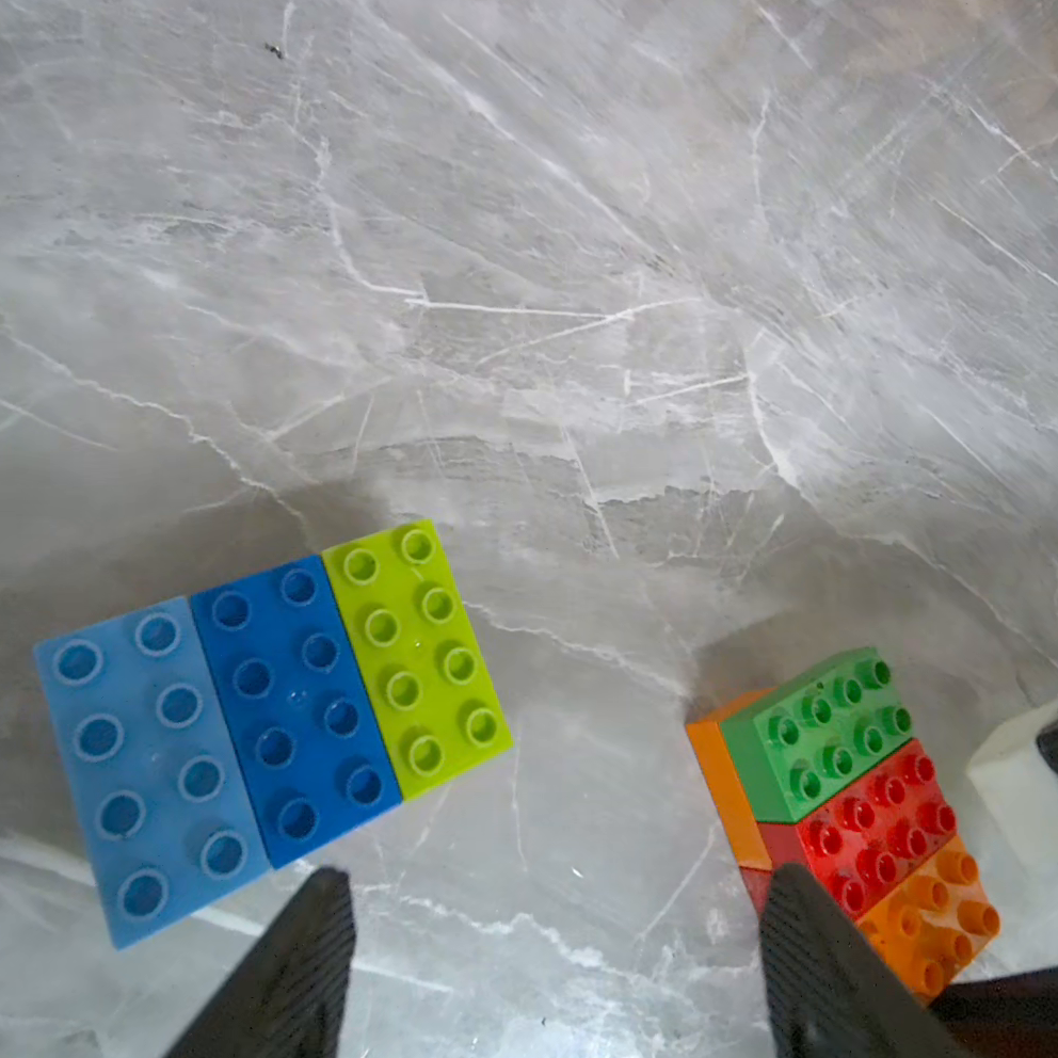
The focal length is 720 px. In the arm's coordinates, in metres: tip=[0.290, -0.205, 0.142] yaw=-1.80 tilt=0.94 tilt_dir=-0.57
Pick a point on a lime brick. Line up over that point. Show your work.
Lime brick: at (430, 690)
Spot straight below the gripper: (369, 862)
Gap right in the picture ≈ 0.004 m
Gap up in the picture ≈ 0.039 m
Picture right, in the arm's axes = (cos(yaw), sin(yaw)) = (cos(-1.80), sin(-1.80)) = (-0.227, -0.974)
Picture up, in the arm's axes = (-sin(yaw), cos(yaw)) = (0.974, -0.227)
Move = gap right × picture right + gap up × picture up = 0.004 × (-0.227, -0.974) + 0.039 × (0.974, -0.227) = (0.037, -0.013) m
Goal = tip + move = (0.290, -0.205) + (0.037, -0.013) = (0.327, -0.218) m
Distance to move = √(0.037² + (-0.013)²) = 0.039 m
Lined up to begin with (within 0.02 m)? 0.039 ≥ 0.02, so no
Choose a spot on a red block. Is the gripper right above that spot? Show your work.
Red block: at (878, 828)
Spot straight below the gripper: (369, 862)
Gap right in the picture ≈ 0.152 m
Gap up in the picture ≈ 0.007 m
Picture right, in the arm's axes = (cos(yaw), sin(yaw)) = (cos(-1.80), sin(-1.80)) = (-0.227, -0.974)
Picture up, in the arm's axes = (-sin(yaw), cos(yaw)) = (0.974, -0.227)
Move = gap right × picture right + gap up × picture up = 0.152 × (-0.227, -0.974) + 0.007 × (0.974, -0.227) = (-0.028, -0.150) m
Goal = tip + move = (0.290, -0.205) + (-0.028, -0.150) = (0.262, -0.355) m
Distance to move = √((-0.028)² + (-0.150)²) = 0.153 m
Lined up (within 0.02 m)? 0.153 ≥ 0.02, so no
